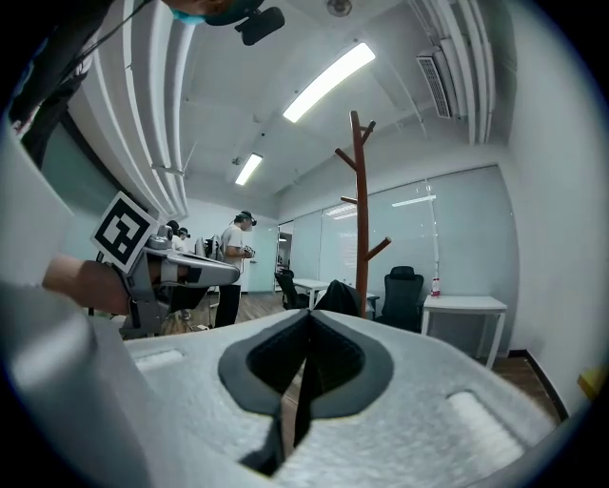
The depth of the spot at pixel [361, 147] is 0.43 m.
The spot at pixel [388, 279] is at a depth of 1.79 m.
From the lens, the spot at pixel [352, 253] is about 2.51 m away.
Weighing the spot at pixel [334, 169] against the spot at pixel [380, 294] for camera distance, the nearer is the spot at pixel [380, 294].
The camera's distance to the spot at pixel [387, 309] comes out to 1.66 m.
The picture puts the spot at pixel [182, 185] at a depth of 1.62 m.
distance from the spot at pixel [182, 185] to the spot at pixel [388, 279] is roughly 3.25 m
